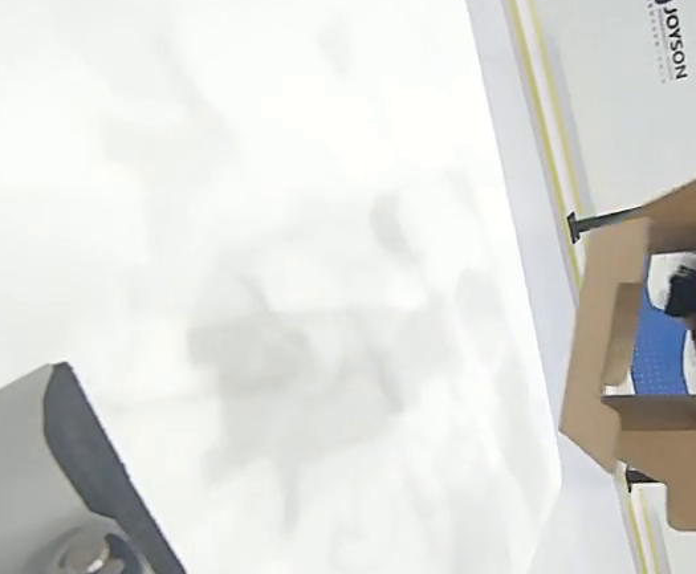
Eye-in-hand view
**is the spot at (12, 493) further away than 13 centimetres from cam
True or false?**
false

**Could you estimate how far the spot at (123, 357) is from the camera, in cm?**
28.2 centimetres

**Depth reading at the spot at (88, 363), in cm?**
26.8 centimetres

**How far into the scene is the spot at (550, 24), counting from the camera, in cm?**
295.3 centimetres

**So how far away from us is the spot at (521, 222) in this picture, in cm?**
256.8 centimetres

